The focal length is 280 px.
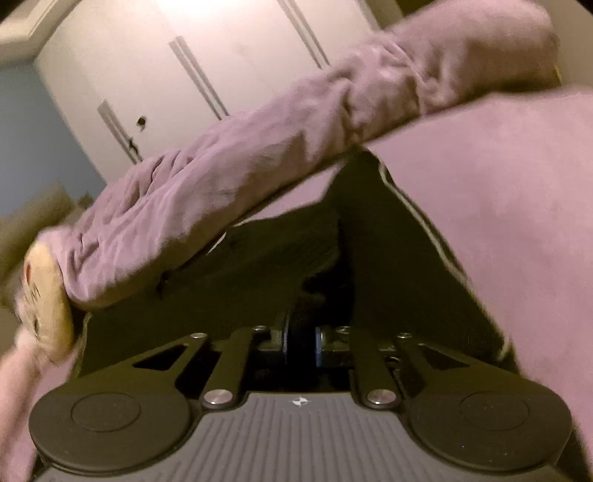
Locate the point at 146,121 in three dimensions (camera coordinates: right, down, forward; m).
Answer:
(-1.185, -1.003, 1.721)

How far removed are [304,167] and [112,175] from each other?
2.328m

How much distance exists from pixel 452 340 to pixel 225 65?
6.685 feet

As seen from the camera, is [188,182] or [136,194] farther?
[136,194]

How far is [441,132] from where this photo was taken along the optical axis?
302 millimetres

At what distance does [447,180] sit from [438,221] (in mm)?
58

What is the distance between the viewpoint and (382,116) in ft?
1.224

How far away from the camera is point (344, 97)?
1.229ft

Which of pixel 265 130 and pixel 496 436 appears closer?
pixel 496 436

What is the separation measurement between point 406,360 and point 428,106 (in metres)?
0.417

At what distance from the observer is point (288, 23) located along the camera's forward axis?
1.378 meters

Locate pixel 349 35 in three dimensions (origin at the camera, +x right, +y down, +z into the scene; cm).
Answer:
(33.1, -146.8, 143.4)

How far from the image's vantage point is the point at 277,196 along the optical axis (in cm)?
41.4

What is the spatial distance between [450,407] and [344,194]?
187 millimetres

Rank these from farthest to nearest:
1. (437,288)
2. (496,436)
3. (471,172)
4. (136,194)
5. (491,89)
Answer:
(136,194)
(491,89)
(471,172)
(437,288)
(496,436)

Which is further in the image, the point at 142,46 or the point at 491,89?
the point at 142,46

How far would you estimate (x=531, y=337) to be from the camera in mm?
101

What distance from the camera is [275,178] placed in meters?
0.399

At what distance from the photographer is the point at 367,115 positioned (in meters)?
0.374

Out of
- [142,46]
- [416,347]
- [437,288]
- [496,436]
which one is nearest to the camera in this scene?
[496,436]

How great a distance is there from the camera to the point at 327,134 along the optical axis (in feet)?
1.251

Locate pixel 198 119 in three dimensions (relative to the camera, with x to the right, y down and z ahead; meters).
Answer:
(-0.748, -0.968, 1.761)

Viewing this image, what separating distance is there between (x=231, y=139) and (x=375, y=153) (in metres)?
0.219
